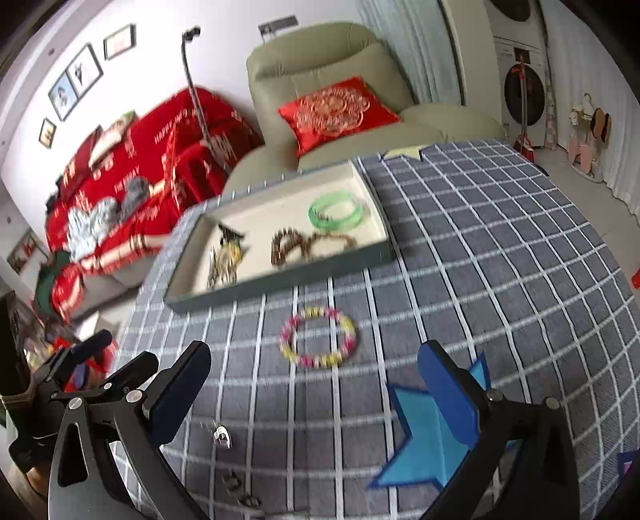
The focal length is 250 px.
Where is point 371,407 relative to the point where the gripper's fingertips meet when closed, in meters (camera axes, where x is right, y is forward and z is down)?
(0.044, 0.037, 0.067)

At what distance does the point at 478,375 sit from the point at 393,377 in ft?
0.233

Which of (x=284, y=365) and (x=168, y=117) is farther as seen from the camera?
(x=168, y=117)

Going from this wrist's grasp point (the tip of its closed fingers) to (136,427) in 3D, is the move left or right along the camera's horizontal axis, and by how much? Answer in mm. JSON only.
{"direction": "left", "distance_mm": 53}

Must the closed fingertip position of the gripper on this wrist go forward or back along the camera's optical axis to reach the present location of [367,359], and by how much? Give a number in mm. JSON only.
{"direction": "forward", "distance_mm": 64}

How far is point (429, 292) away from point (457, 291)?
0.095ft

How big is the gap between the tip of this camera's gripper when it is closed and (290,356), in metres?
0.094

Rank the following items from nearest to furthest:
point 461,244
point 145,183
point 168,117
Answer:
point 461,244 < point 168,117 < point 145,183

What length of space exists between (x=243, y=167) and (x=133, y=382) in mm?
808

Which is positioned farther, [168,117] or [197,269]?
[168,117]

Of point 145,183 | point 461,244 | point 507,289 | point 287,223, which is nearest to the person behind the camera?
point 507,289

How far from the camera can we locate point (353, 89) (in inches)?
31.74

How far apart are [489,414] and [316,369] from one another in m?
0.162

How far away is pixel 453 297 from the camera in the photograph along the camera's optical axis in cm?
20.1

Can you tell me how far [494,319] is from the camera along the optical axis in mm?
171

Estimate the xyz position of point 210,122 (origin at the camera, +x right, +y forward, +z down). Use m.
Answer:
(-0.593, 1.132, -0.868)

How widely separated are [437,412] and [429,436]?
0.019 metres

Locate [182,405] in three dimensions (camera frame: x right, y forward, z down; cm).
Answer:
(-5.1, 7.7, 5.2)

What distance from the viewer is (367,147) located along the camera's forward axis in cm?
66.2

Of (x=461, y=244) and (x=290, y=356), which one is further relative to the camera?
(x=461, y=244)

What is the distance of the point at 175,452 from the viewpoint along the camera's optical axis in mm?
174

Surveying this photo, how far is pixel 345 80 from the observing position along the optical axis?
85.7cm

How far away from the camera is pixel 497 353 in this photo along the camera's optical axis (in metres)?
0.152

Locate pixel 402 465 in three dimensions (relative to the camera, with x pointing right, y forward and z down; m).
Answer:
(0.064, 0.127, 0.138)

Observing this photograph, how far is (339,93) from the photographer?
80.7 cm

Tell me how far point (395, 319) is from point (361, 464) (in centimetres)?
12.8

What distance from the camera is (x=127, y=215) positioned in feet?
3.721
